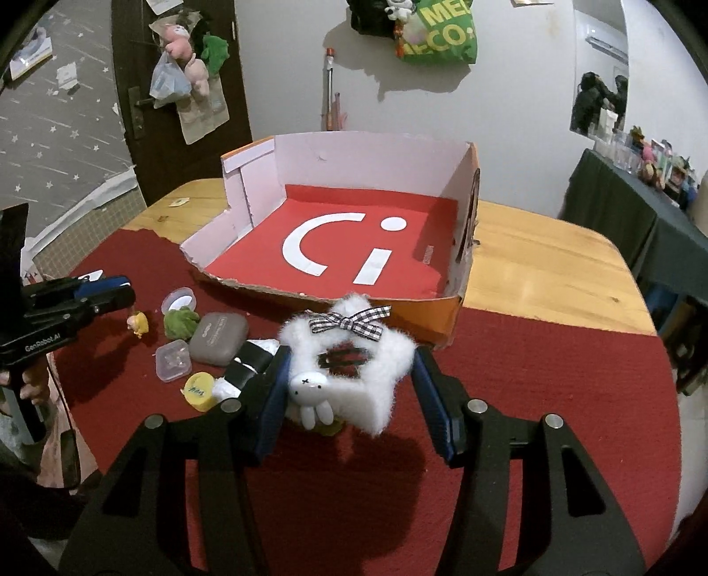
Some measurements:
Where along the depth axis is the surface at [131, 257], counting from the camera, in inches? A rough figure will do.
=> Roughly 13 in
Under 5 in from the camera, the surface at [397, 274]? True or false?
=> False
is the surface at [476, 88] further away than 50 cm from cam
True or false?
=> True
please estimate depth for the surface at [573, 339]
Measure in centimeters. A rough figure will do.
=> Roughly 17 cm
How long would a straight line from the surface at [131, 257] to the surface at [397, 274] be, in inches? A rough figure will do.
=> Roughly 16 in
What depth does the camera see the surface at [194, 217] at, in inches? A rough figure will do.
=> Roughly 16 in
